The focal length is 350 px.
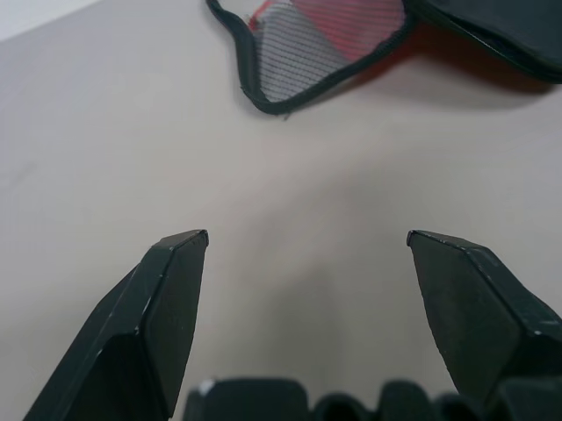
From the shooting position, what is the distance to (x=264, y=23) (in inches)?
8.63

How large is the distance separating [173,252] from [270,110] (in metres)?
0.133

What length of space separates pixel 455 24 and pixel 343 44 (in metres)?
0.060

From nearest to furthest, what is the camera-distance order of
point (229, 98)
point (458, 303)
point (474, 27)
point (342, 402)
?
point (342, 402) < point (458, 303) < point (474, 27) < point (229, 98)

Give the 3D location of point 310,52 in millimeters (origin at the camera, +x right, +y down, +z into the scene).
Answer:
(17, -93, 197)

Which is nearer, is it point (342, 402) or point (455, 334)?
point (342, 402)

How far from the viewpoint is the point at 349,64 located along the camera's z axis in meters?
0.178

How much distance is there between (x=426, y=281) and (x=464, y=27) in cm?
11.8

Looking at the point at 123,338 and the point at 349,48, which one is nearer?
the point at 123,338

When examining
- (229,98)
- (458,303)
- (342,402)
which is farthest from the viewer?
(229,98)

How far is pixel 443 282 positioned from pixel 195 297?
6.1 cm

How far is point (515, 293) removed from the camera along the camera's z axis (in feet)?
0.212

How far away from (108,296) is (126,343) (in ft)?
0.037

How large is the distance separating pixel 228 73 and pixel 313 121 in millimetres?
69

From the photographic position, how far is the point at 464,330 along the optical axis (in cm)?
7.3

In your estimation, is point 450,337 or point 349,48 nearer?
point 450,337

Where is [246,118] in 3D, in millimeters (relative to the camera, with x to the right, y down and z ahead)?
(-20, -54, 197)

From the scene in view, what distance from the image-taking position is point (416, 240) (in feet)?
0.332

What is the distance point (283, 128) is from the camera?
7.43 inches

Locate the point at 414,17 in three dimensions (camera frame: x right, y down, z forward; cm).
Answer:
(6.1, -9.0, 15.6)

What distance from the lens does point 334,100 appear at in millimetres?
189

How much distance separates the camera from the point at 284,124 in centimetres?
18.9

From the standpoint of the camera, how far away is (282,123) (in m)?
0.190
